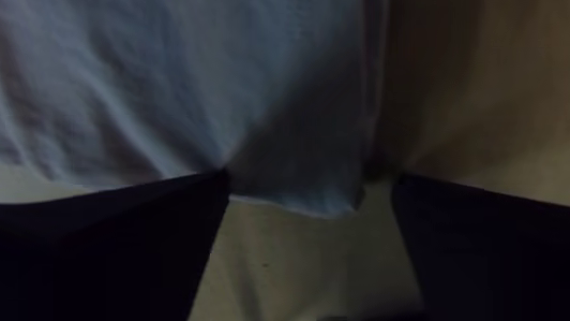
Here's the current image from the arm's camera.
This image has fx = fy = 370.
Pixel (123, 151) appears at a camera distance of 0.118 m.
Of pixel (569, 43) and pixel (265, 312), the camera is closer to pixel (569, 43).
In this image, the depth of pixel (147, 92) is roughly 0.102 m.
Checking pixel (341, 91) against pixel (273, 243), the farther from the camera turns out to be pixel (273, 243).
Relative to the camera, pixel (420, 201) sits at a depth of 0.089 m.
In the real scene, pixel (265, 312) and pixel (420, 201) are separated by 0.113 m, point to point.
